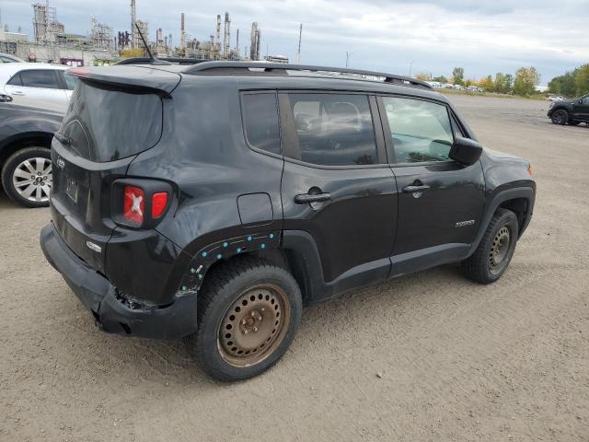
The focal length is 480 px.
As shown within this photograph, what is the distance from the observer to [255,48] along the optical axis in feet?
149

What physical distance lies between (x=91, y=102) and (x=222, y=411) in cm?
192

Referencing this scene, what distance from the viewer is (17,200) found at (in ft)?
19.0

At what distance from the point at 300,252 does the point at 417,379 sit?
1117 millimetres

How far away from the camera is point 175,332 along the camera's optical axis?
8.40ft

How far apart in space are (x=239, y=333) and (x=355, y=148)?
4.64ft

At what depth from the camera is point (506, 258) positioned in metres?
4.69

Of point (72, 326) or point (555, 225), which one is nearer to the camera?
point (72, 326)

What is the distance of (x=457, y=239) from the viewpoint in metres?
4.01

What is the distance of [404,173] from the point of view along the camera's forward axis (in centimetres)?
341

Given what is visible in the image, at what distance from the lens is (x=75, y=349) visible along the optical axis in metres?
3.13

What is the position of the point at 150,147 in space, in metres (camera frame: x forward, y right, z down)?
(2.44, -0.73, -0.37)

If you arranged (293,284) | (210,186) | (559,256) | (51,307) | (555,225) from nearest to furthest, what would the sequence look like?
(210,186)
(293,284)
(51,307)
(559,256)
(555,225)

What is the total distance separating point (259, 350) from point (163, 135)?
1420mm

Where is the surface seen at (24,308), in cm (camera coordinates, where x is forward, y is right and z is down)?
(358, -200, 65)

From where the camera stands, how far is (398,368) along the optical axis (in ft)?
10.4

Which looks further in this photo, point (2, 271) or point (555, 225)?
point (555, 225)

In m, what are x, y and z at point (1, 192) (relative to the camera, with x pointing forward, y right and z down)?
(6.54, -3.97, -0.38)

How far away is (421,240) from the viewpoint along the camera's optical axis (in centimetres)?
367

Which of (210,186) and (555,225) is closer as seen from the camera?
(210,186)

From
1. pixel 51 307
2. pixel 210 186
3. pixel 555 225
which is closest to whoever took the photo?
pixel 210 186

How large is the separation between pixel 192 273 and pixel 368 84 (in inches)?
72.7

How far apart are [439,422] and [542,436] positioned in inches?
21.8
